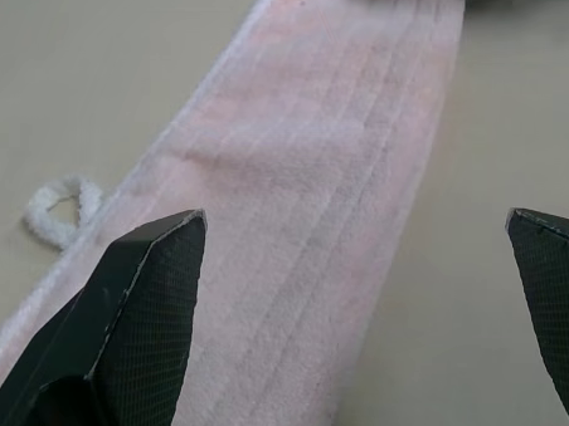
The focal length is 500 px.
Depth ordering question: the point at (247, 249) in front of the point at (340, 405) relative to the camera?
No
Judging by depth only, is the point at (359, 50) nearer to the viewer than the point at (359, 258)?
No
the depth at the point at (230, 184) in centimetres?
19.7 centimetres
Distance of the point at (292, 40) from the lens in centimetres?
25.4 centimetres
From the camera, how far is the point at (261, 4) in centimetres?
28.3 centimetres
